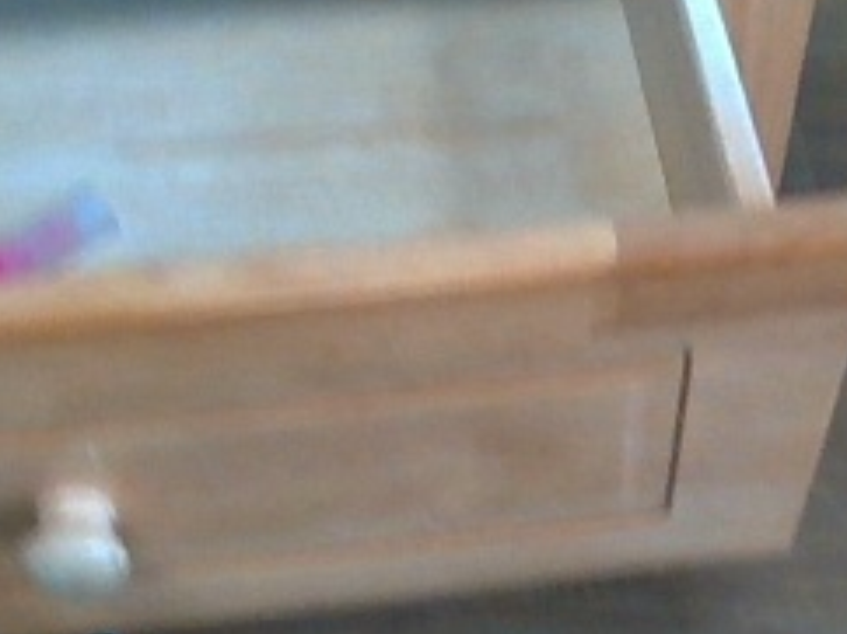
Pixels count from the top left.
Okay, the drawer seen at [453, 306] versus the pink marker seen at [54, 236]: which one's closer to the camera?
the drawer

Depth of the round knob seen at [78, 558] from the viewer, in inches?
13.3 inches

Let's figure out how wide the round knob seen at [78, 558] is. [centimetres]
2.3 centimetres

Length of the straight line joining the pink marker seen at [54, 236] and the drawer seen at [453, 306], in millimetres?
151 millimetres

